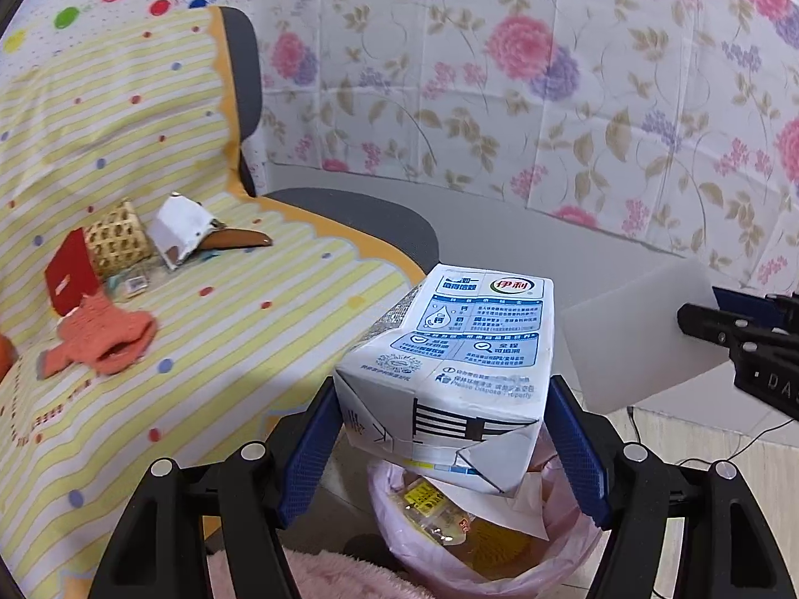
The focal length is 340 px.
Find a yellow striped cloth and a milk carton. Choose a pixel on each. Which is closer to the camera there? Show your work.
Yellow striped cloth: at (224, 367), depth ≈ 20.1 cm
Milk carton: at (444, 389), depth ≈ 9.2 cm
Comparison: 9.2 < 20.1
Closer to the camera: milk carton
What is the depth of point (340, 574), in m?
0.151
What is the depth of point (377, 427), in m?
0.101
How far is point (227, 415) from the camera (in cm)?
17.8
